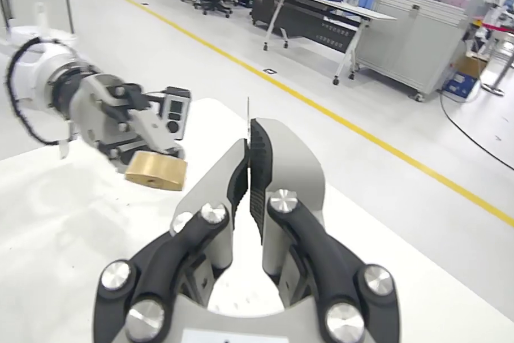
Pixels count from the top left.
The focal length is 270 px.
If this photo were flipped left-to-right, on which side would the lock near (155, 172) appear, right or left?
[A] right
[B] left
A
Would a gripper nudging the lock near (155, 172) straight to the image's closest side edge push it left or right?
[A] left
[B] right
A
